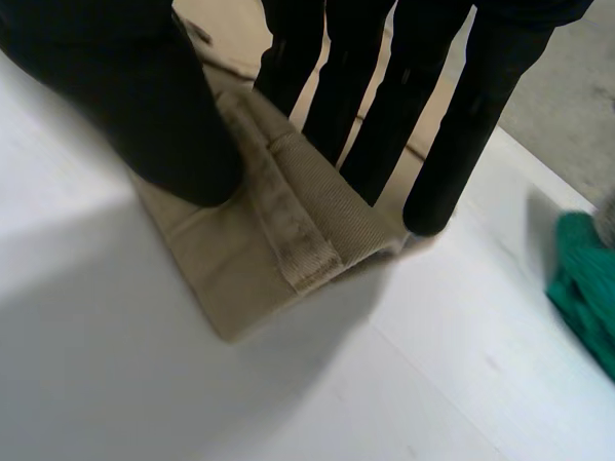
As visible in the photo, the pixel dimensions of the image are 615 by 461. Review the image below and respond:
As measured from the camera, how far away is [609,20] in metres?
0.499

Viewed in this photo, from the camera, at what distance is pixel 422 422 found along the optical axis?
137mm

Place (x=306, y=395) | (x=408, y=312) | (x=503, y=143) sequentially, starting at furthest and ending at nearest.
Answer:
(x=503, y=143), (x=408, y=312), (x=306, y=395)

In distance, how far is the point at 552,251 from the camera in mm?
318

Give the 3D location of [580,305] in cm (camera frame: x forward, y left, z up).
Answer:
(22.9, -15.4, -4.2)

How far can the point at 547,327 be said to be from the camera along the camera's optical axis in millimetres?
229

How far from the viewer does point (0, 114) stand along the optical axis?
128 millimetres

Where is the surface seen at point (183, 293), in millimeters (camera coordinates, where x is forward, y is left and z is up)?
(122, 38, -19)

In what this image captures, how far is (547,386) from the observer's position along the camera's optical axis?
190mm

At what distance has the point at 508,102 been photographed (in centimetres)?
58.2

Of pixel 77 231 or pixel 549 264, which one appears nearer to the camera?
pixel 77 231

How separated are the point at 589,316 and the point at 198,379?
220 millimetres

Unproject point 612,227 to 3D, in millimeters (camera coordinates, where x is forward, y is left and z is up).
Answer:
(226, -169, 2)

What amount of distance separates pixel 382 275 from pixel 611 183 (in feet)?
1.792

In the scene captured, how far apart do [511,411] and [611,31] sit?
0.549 meters

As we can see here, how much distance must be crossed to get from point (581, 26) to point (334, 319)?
0.576m

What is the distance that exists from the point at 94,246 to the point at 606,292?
0.240m

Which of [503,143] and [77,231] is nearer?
[77,231]

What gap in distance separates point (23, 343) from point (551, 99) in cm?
64.7

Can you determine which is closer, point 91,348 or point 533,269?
point 91,348

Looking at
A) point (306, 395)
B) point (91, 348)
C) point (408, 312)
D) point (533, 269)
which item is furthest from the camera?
point (533, 269)

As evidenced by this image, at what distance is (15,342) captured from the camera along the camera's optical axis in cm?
9.2

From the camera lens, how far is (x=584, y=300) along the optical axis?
8.99 inches
